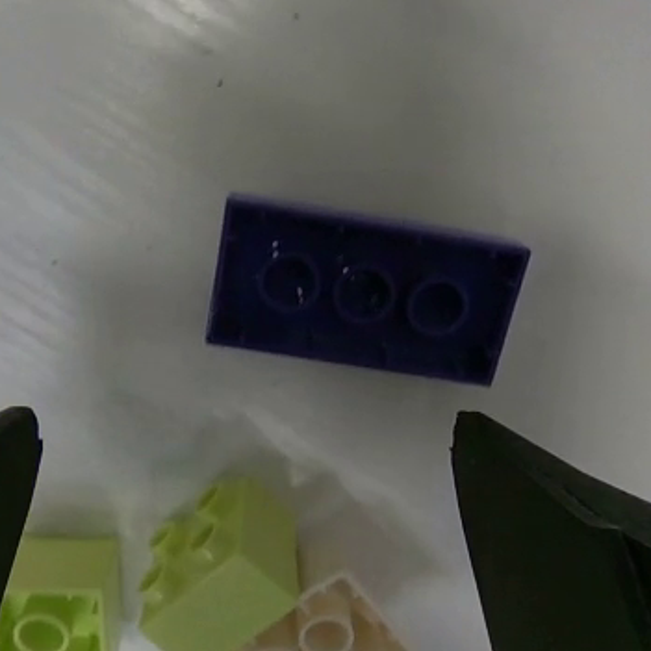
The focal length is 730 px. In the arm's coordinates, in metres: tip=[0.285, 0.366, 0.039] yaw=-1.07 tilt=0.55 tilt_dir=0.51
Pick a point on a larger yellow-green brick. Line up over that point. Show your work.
Larger yellow-green brick: at (223, 579)
Spot straight below the gripper: (246, 383)
Gap right in the image ≈ -0.004 m
Gap up in the image ≈ -0.033 m
Image right, in the arm's axes = (cos(yaw), sin(yaw)) = (cos(-1.07), sin(-1.07)) = (0.480, -0.877)
Image up, in the arm's axes = (-sin(yaw), cos(yaw)) = (0.877, 0.480)
Move = gap right × image right + gap up × image up = -0.004 × (0.480, -0.877) + (-0.033) × (0.877, 0.480) = (-0.031, -0.012) m
New position = tip + move = (0.285, 0.366) + (-0.031, -0.012) = (0.254, 0.354) m
Length of the move = √((-0.031)² + (-0.012)²) = 0.033 m
Lined up to begin with (within 0.02 m)? 0.033 ≥ 0.02, so no
